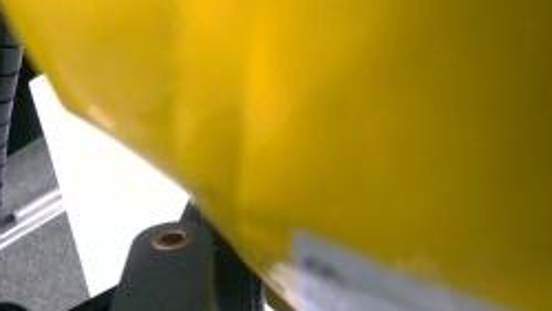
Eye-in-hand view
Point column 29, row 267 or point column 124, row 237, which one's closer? point column 124, row 237
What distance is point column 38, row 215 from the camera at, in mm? approx. 1296 mm
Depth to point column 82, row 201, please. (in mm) approx. 300 mm
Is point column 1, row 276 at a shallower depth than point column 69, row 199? no
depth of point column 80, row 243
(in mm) approx. 279 mm
